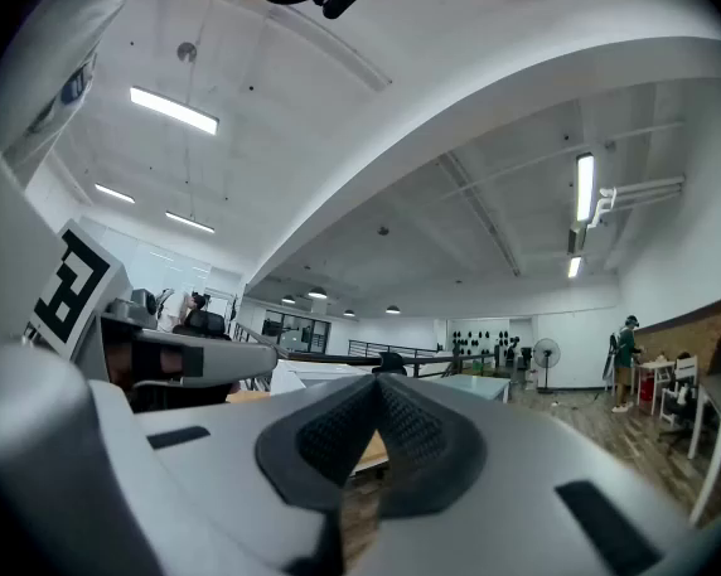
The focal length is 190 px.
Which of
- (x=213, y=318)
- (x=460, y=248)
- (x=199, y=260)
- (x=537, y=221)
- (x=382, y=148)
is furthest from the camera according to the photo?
(x=199, y=260)

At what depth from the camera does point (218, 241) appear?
3912 millimetres

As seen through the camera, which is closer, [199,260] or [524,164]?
[524,164]

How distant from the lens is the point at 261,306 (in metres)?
5.347

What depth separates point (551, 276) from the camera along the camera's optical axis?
3174 mm

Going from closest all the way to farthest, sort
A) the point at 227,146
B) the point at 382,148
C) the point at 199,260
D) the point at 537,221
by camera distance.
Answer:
the point at 382,148 → the point at 227,146 → the point at 537,221 → the point at 199,260

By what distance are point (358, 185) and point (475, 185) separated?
6.152 ft

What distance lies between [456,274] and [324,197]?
4130 millimetres

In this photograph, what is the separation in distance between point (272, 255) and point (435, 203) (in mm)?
2470

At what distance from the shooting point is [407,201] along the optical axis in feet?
8.154

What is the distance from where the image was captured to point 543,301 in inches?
125.79

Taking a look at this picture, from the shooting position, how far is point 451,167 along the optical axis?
1.901 meters

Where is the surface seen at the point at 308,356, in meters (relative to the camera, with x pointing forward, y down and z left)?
(1.310, 0.484, 0.376)

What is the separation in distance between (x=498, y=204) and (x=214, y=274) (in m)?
6.272

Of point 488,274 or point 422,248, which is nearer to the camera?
point 422,248

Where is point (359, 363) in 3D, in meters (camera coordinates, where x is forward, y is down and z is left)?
(1.538, 0.632, 0.011)

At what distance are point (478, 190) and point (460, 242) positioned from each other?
126.8 cm

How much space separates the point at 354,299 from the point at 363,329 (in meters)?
0.961

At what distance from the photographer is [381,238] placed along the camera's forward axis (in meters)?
3.386

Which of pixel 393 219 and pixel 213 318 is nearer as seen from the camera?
pixel 213 318

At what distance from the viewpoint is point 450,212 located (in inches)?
100.73

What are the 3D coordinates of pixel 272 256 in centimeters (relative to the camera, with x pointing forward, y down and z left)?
(270.8, -46.1, 130.4)

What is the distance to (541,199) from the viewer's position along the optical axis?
1.845m
